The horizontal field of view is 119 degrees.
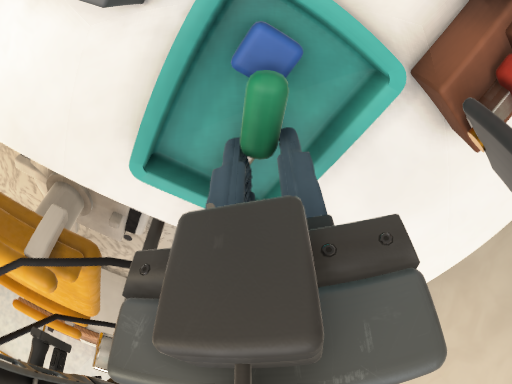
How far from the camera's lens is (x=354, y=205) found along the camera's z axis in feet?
0.87

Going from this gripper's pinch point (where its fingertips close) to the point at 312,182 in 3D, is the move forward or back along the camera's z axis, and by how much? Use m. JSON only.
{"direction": "back", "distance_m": 0.053}

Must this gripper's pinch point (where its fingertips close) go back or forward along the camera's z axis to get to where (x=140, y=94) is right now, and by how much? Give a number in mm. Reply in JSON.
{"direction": "forward", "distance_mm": 21}

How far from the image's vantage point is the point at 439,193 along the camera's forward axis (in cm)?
25.3

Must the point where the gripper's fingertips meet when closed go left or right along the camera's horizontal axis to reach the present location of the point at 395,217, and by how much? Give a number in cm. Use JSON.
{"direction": "right", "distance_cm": 3.9}

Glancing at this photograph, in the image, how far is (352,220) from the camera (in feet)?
0.93

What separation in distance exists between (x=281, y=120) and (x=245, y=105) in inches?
0.80

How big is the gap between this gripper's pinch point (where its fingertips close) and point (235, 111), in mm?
53

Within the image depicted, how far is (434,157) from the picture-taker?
0.22 meters

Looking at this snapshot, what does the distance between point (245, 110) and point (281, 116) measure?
19mm

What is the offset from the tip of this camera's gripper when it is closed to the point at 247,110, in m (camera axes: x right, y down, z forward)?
(-0.010, -0.015, -0.035)

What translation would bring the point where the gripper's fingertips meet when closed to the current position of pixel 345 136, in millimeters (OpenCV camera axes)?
(62, -15, 16)

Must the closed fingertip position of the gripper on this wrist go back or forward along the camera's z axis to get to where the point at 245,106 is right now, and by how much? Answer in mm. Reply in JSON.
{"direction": "back", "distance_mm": 35}

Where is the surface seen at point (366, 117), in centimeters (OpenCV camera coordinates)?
(8.0, -5.4, 16.1)

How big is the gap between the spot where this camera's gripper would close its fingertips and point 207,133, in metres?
0.07

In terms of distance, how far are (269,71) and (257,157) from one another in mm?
48

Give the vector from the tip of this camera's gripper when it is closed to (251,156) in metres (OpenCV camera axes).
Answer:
(-0.008, 0.006, -0.018)

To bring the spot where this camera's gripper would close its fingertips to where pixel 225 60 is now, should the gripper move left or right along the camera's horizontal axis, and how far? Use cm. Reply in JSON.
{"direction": "left", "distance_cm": 2.7}

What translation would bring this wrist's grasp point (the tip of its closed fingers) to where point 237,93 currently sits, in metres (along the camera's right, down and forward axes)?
(-0.019, -0.049, 0.021)

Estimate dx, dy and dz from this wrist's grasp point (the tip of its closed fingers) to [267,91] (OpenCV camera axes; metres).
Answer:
(0.000, -0.021, -0.046)
